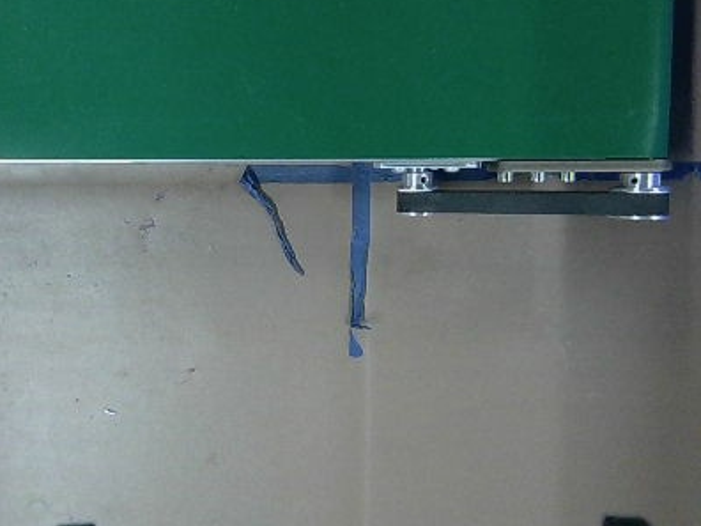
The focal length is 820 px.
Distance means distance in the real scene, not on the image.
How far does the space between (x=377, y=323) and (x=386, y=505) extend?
0.345 feet

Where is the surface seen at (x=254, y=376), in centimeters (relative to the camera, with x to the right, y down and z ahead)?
(-5.4, 6.4, 46.2)

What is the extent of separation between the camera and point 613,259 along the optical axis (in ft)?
1.52

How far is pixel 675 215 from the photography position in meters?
0.46

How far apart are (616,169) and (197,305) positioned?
0.747ft

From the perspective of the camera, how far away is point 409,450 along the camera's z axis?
1.546 ft

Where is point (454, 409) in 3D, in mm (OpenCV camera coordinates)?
(57, 82, 470)

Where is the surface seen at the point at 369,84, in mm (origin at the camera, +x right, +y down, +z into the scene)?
(8, -82, 376)

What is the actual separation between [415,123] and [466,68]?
3.4 cm

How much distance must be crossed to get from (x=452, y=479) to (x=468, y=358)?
0.229ft

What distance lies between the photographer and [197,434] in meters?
0.46

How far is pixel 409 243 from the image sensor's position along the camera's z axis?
1.498 feet

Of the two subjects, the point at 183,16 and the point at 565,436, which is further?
the point at 565,436

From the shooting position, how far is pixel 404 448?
1.545ft

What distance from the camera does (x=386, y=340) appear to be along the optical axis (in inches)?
18.22

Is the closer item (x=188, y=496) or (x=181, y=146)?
(x=181, y=146)

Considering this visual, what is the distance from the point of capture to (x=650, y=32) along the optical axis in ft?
1.25

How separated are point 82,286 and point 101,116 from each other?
0.12m

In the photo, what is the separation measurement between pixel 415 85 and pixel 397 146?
28 millimetres

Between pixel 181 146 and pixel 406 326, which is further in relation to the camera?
pixel 406 326

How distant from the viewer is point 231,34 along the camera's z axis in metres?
0.37
